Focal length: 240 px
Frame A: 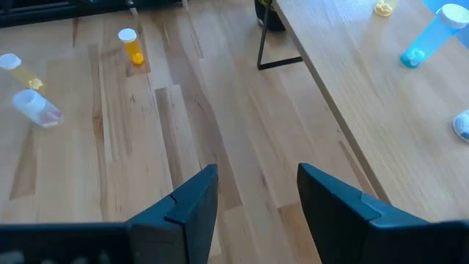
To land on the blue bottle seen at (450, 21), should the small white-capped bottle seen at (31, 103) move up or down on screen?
up
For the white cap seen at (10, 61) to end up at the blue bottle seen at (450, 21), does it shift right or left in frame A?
right
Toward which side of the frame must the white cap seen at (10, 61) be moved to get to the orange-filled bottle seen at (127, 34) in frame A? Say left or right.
right
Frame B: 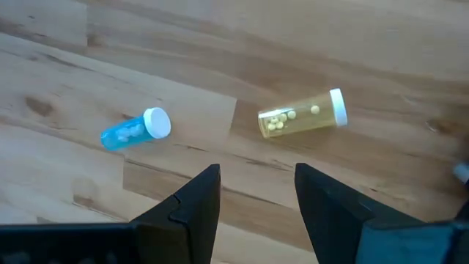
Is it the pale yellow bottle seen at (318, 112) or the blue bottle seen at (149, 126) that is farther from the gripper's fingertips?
the blue bottle
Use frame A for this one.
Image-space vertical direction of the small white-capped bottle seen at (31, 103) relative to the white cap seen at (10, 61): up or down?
down
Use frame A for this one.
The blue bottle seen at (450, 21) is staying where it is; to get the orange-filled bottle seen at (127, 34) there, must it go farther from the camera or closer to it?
closer
